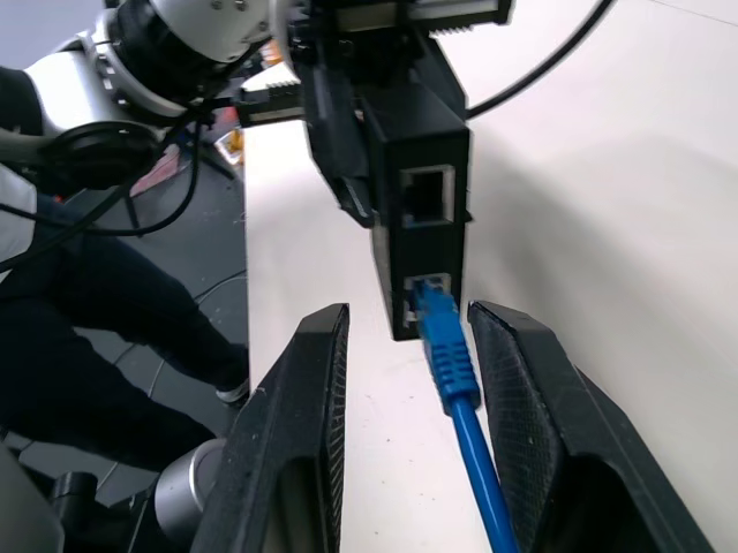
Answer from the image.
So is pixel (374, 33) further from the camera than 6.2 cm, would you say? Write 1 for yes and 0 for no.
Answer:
1
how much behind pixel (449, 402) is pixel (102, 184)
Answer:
17.8 cm.
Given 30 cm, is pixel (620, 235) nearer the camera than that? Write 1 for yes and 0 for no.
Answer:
1
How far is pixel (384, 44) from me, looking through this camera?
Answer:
13.4 cm.
